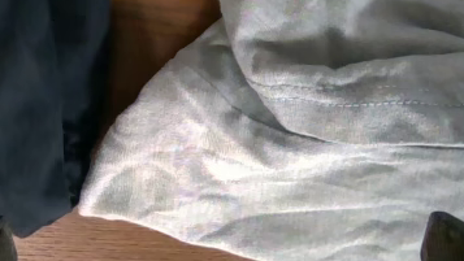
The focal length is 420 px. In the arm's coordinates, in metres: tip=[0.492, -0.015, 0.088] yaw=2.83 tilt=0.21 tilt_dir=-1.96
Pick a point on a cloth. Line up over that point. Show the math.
Cloth: at (404, 86)
Where the gripper would land: (216, 135)
Error right in the picture ~ 0.070 m
Error up in the picture ~ 0.018 m
Picture right, in the arm's axes = (cos(yaw), sin(yaw)) = (cos(2.83), sin(2.83)) = (-0.952, 0.307)
Picture up, in the arm's axes = (-sin(yaw), cos(yaw)) = (-0.307, -0.952)
Move = error right * picture right + error up * picture up = 0.070 * (-0.952, 0.307) + 0.018 * (-0.307, -0.952) = (-0.072, 0.004) m
Goal = tip + move = (0.492, -0.015) + (-0.072, 0.004) = (0.420, -0.011) m
Distance to move = sqrt((-0.072)**2 + 0.004**2) = 0.072 m
Lined up before moving (within 0.02 m)? 0.072 >= 0.02, so no
